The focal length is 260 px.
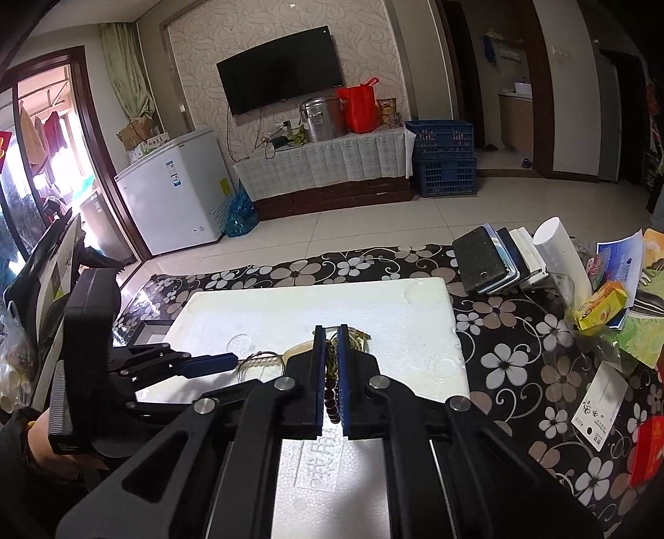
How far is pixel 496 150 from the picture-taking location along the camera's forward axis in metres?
2.279

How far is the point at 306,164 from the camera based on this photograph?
60.27 inches

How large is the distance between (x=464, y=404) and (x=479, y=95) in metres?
3.323

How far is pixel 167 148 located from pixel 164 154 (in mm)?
53

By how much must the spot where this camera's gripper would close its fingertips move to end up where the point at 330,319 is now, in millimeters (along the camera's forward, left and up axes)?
(123, -2, -10)

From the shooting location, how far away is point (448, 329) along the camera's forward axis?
0.209m

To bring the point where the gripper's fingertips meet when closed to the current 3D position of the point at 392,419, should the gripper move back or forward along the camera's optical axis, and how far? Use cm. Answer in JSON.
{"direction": "back", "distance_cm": 7.0}

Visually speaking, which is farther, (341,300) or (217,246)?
(217,246)

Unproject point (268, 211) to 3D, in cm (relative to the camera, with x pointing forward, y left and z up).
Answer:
(181.0, 44.1, 45.1)

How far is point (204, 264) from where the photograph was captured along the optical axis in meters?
1.573

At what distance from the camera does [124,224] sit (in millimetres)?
1705

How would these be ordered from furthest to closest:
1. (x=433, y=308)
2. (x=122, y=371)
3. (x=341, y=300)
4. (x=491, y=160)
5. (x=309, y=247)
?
(x=491, y=160) → (x=309, y=247) → (x=341, y=300) → (x=433, y=308) → (x=122, y=371)

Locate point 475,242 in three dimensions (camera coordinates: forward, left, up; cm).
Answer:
(39.4, -25.9, 5.3)

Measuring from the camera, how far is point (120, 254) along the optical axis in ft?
6.380

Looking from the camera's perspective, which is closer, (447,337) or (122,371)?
(122,371)

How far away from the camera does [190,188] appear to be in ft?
4.885

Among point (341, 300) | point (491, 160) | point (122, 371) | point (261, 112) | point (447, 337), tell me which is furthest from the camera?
point (491, 160)

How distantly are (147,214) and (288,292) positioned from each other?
200.9 cm

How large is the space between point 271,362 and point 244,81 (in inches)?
81.16

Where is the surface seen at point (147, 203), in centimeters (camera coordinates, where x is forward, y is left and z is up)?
(158.1, 141.2, 53.8)

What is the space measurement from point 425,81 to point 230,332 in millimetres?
1968

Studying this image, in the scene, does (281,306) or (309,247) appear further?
(309,247)

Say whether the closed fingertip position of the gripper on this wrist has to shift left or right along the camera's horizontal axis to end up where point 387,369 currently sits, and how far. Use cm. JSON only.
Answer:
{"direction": "right", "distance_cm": 4.7}

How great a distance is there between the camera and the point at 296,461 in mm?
146

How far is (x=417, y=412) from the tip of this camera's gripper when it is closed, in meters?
0.073

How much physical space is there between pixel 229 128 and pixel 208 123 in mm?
223

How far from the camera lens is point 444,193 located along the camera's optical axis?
156.4 centimetres
